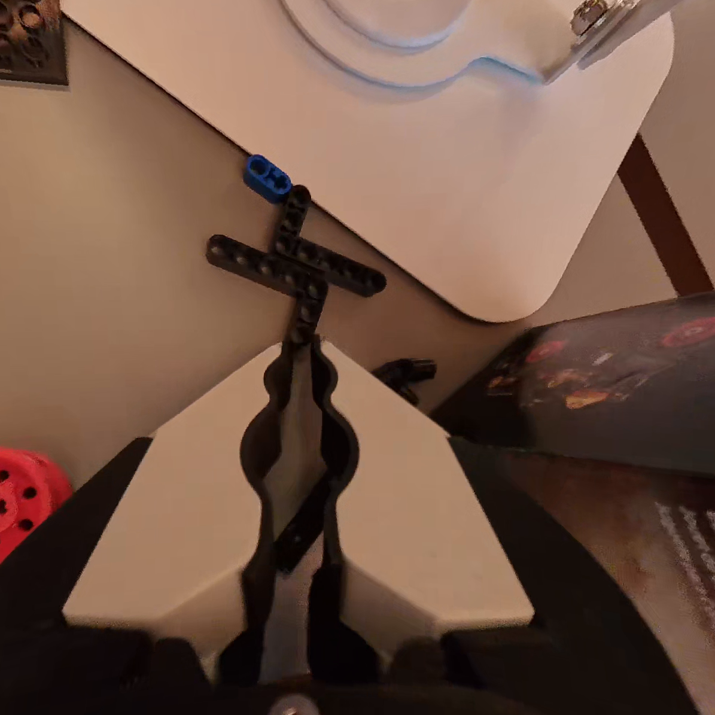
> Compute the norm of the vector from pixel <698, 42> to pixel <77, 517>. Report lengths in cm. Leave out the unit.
30.0
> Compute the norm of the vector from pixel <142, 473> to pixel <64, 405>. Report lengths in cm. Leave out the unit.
6.7
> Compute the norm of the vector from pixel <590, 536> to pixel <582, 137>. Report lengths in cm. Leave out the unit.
16.3
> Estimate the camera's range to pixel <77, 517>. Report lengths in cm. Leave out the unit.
7.0
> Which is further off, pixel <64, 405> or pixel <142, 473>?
pixel <64, 405>
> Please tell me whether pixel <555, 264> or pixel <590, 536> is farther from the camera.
pixel <555, 264>
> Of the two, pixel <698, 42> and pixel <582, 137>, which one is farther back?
pixel <698, 42>
